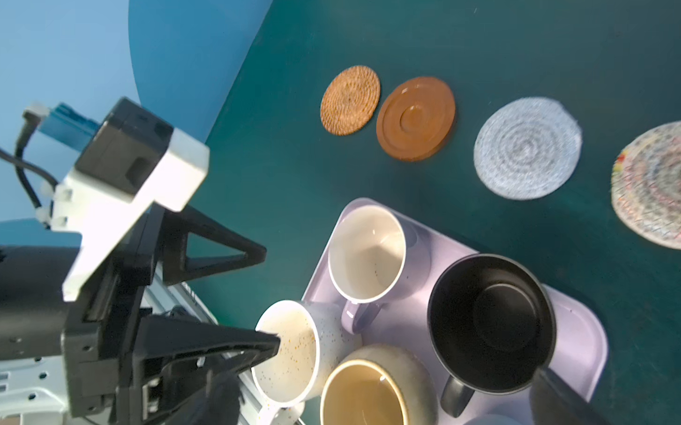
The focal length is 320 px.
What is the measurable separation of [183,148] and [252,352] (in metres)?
0.126

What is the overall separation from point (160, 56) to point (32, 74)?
6.85 inches

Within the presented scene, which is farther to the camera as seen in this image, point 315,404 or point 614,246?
point 315,404

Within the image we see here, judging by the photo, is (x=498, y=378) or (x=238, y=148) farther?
(x=238, y=148)

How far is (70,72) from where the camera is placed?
549mm

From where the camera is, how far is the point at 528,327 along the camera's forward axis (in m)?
0.275

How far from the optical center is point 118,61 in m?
0.578

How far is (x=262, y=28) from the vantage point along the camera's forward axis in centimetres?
67.5

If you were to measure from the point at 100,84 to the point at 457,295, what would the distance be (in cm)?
64.5

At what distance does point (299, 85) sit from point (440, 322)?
0.452 metres

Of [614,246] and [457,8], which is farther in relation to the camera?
[457,8]

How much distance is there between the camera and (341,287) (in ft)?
1.051

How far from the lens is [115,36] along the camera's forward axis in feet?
1.856

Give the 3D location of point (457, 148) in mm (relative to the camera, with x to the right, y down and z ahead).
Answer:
(143, -72, 366)

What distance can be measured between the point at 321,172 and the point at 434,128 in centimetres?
18.1

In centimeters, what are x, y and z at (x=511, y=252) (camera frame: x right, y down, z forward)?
(17.7, 3.9, 30.7)

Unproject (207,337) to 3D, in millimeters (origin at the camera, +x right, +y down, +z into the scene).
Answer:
(-77, 69, 198)

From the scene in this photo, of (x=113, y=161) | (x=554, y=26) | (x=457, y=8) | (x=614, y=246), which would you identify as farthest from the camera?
(x=457, y=8)

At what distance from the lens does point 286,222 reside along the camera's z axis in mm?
499

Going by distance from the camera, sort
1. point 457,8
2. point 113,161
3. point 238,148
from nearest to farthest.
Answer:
point 113,161 < point 457,8 < point 238,148

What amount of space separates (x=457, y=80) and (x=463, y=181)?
130mm

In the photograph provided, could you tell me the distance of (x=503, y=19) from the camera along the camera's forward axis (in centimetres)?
37.1

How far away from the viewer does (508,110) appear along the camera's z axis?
1.105ft
